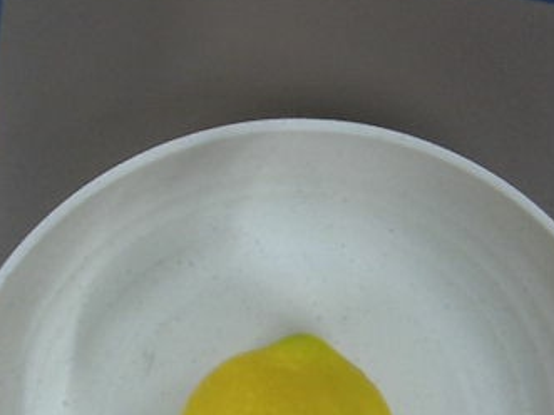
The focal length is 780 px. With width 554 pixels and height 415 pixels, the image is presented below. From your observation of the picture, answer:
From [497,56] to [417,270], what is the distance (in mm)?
59

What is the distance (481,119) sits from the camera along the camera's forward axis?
208 mm

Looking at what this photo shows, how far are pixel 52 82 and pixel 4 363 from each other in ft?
0.245

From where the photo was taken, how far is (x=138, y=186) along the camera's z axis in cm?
19.4

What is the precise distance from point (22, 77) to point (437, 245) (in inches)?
4.62

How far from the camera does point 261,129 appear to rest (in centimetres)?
18.8

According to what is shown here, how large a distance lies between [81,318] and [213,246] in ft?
0.131

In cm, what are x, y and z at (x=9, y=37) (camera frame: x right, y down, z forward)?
(-7.0, -4.4, 20.6)

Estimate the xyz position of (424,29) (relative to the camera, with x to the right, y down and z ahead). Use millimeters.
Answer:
(38, -46, 207)

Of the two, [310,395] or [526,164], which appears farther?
[526,164]

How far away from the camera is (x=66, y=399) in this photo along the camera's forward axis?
0.207 meters

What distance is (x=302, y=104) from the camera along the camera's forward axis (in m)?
0.208

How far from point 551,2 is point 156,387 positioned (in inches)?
5.70

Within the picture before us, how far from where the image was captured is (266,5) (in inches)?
8.12

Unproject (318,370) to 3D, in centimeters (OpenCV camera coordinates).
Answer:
(1.1, 4.1, 19.3)

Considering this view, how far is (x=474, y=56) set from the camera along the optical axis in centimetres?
20.7

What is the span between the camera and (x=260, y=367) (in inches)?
7.72

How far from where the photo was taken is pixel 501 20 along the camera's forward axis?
0.207 metres

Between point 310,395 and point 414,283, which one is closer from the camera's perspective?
point 310,395

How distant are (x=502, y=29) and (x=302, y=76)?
0.173 feet
